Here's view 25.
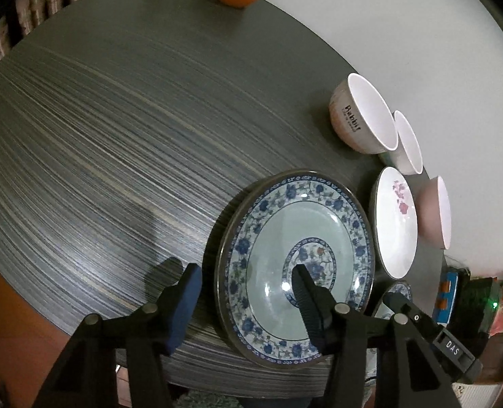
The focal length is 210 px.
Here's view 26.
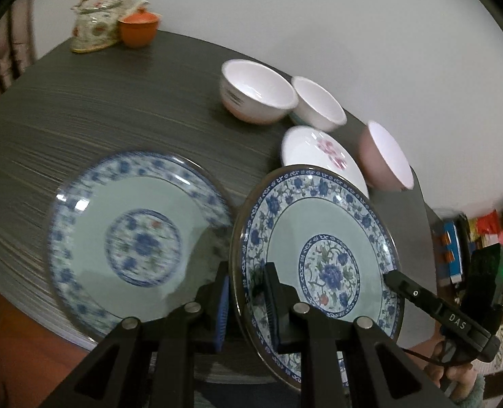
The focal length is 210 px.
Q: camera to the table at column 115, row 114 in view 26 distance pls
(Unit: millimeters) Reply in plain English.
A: Roughly 219 mm from the viewpoint.
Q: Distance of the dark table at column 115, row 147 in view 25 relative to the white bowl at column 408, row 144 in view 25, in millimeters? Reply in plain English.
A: About 469 mm.
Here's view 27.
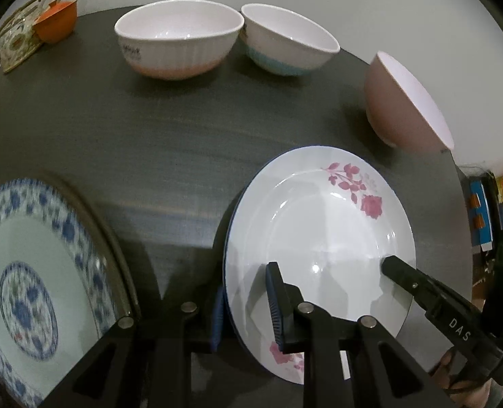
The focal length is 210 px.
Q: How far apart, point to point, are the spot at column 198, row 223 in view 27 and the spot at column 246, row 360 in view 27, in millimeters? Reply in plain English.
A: Estimated: 85 mm.
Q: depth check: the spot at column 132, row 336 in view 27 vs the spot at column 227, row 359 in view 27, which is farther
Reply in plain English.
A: Farther: the spot at column 227, row 359 in view 27
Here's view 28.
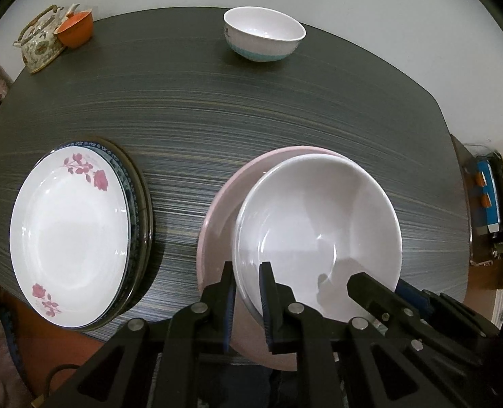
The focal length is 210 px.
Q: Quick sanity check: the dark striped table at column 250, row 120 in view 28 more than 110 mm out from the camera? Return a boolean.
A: true
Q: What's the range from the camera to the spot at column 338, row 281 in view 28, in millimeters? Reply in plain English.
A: Somewhere near 155 mm.
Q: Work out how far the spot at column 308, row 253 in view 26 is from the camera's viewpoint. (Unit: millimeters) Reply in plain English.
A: 169 mm from the camera.
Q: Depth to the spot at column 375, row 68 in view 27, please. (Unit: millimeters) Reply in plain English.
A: That's 152 mm.
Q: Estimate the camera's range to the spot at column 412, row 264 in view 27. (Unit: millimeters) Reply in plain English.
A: The camera is 132 mm from the spot at column 412, row 264 in view 27.
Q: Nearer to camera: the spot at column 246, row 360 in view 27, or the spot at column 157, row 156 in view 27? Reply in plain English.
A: The spot at column 246, row 360 in view 27 is in front.
